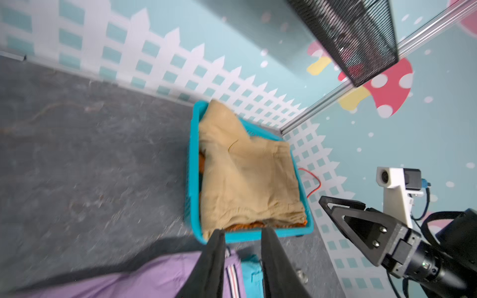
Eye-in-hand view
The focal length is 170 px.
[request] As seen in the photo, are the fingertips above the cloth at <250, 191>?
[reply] No.
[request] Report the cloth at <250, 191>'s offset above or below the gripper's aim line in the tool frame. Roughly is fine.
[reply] Move the gripper 17 cm down.
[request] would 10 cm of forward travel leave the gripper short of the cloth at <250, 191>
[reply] yes
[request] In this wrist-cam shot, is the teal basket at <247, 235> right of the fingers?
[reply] yes
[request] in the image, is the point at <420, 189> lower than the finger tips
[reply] No.
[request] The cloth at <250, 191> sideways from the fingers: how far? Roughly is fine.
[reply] Roughly 2 cm right.
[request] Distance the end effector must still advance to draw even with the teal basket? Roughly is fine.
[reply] 13 cm.
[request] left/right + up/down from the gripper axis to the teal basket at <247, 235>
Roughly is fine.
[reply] It's 1 cm right and 18 cm down.
